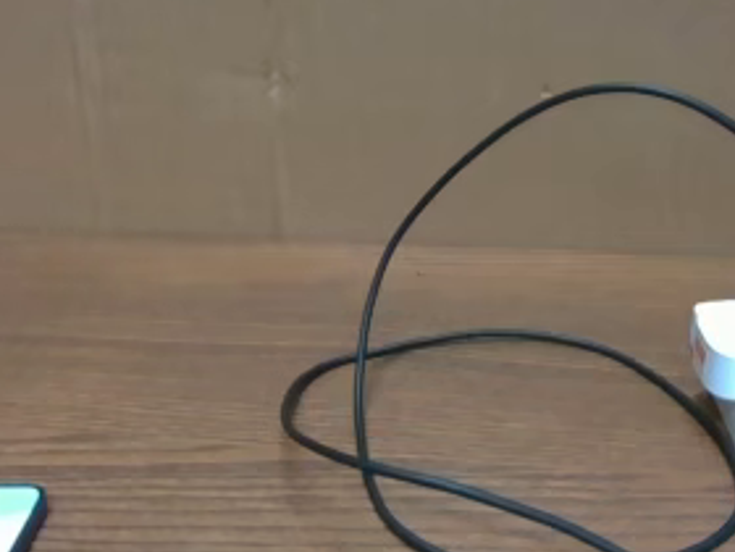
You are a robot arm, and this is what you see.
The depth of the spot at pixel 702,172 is 582 mm.
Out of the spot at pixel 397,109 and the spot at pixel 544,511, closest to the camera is the spot at pixel 544,511.
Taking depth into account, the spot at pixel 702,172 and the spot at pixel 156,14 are 395 mm apart.
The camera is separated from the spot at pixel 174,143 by 637 mm.
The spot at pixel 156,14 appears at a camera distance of 601 mm.
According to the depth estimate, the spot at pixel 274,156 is 629 mm from the camera.
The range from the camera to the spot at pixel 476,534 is 359 mm.
